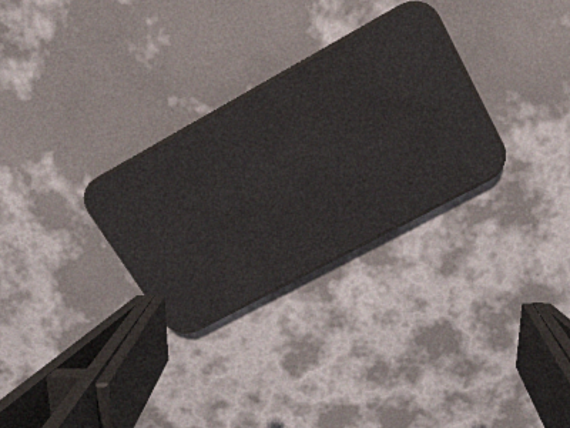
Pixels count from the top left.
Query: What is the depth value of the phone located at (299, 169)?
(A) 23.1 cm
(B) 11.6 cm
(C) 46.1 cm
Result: A
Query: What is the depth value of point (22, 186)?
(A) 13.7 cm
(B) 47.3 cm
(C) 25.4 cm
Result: C
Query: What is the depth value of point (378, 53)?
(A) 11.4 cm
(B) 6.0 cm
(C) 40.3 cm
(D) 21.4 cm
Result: D
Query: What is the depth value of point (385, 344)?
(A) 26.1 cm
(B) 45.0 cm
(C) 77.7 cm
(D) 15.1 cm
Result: A
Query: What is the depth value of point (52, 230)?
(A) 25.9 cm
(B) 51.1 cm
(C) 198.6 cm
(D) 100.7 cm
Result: A
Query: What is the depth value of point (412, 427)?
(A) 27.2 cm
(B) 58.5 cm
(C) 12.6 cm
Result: A
